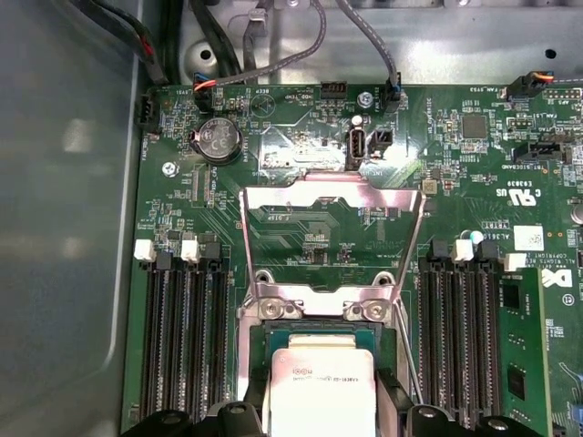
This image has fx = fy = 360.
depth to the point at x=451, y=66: 190 mm
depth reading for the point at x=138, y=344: 164 mm
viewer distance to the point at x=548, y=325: 160 mm
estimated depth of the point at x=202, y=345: 163 mm
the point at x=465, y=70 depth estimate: 190 mm
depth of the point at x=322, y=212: 170 mm
